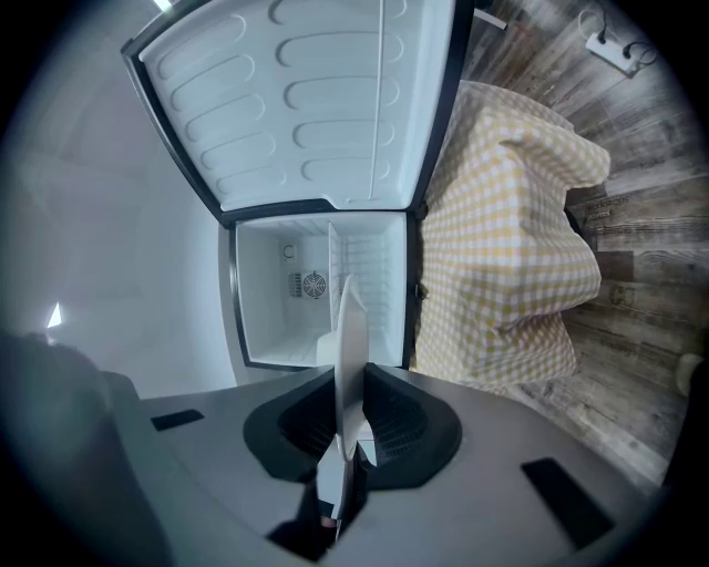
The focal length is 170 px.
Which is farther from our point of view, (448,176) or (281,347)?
(281,347)

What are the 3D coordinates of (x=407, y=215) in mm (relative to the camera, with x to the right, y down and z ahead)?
(119, -153, 356)

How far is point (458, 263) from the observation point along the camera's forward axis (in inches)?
9.39

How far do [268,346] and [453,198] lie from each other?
0.599 m

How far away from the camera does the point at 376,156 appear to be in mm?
221

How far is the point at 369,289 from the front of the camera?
0.586m

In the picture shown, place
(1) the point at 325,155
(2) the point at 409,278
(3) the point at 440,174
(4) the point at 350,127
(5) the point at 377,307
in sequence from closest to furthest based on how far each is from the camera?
(4) the point at 350,127 < (1) the point at 325,155 < (3) the point at 440,174 < (2) the point at 409,278 < (5) the point at 377,307

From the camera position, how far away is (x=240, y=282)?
387 mm

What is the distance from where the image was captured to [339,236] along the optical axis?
0.563 metres

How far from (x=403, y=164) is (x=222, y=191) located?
0.347 m

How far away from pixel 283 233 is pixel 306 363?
0.386m

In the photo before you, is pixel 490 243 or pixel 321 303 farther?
pixel 321 303

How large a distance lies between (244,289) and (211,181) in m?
0.271

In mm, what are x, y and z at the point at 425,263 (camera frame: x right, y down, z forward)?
(160, -45, 358)

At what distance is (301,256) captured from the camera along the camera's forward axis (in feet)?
1.890

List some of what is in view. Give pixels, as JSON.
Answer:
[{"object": "plate", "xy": [349, 327]}]

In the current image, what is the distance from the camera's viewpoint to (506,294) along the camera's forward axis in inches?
5.80

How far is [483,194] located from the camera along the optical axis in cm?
16.8
